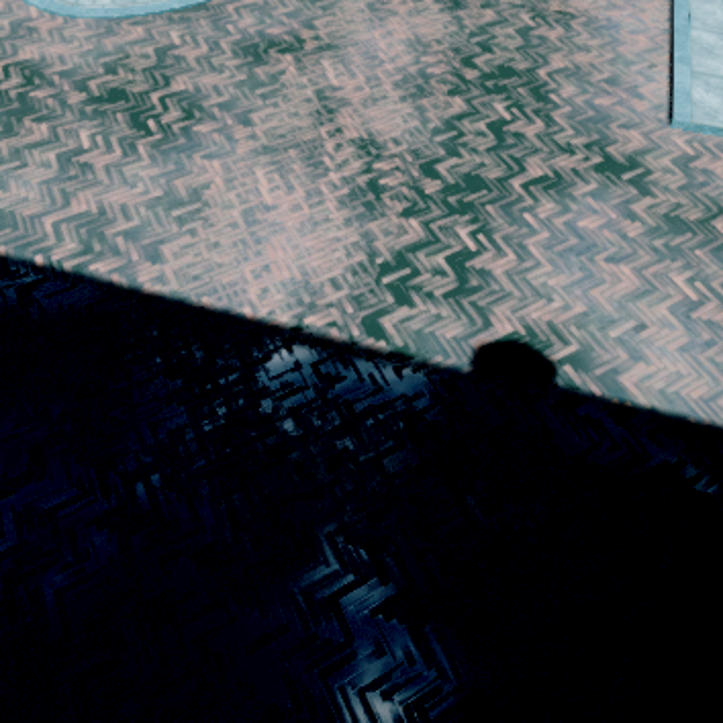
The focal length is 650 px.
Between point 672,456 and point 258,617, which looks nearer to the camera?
point 258,617

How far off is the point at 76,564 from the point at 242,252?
11.3 ft

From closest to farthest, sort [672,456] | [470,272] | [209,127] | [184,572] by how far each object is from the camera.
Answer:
[184,572], [672,456], [470,272], [209,127]

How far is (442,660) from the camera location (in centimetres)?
530

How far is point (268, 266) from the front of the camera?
23.9 feet

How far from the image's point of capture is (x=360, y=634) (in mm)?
5408

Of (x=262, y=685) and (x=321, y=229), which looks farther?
(x=321, y=229)

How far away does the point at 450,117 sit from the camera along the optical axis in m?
8.61

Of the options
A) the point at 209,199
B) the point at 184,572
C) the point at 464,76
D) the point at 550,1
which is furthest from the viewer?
the point at 550,1

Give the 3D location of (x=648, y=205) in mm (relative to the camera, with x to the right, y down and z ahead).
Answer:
(3557, -1941, 7700)

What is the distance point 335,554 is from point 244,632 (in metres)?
0.88

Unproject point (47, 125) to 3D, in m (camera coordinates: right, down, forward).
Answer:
(-4.16, -3.17, 8.58)

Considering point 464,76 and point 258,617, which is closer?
point 258,617

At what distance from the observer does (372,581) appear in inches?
220

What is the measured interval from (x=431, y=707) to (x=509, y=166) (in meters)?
5.97

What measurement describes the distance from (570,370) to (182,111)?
243 inches

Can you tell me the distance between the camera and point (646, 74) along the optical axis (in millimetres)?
9091

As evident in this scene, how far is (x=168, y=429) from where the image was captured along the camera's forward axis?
6310 mm

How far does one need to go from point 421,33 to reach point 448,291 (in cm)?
511

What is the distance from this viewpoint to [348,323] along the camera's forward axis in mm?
6878

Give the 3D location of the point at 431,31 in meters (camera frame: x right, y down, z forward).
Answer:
(1.12, -5.25, 9.71)

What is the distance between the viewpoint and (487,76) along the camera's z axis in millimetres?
9088

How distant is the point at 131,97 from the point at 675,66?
7.90 m
